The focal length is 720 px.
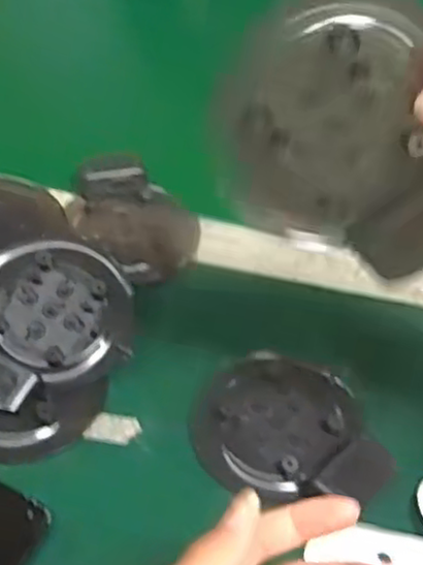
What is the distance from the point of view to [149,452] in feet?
1.202

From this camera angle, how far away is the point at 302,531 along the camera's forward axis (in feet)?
0.848

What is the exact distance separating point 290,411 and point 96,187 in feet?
0.668

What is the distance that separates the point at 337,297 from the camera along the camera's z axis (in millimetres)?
446

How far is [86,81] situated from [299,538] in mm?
800

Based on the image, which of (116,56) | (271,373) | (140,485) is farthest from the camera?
(116,56)

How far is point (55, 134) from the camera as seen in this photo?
976 mm

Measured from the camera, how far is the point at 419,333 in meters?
0.428

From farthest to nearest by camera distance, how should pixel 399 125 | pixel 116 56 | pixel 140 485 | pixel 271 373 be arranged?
pixel 116 56, pixel 271 373, pixel 140 485, pixel 399 125

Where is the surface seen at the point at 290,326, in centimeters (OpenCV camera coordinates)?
(4.6, 2.7, 42.4)

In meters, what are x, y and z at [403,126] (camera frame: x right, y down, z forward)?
(0.068, -0.055, 0.264)

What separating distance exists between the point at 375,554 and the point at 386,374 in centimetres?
10.6

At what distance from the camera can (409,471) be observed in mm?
369

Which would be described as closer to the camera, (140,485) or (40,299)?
(140,485)

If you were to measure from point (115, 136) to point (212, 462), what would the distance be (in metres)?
0.690

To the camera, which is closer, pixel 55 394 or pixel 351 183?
pixel 351 183

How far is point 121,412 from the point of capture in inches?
14.86

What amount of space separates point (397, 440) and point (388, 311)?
0.089 m

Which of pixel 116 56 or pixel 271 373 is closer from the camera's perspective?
pixel 271 373

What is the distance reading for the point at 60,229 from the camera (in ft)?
1.467

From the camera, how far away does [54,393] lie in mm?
372

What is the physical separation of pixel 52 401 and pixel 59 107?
674 millimetres

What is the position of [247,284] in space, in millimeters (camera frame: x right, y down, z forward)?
(21, 2, 443)
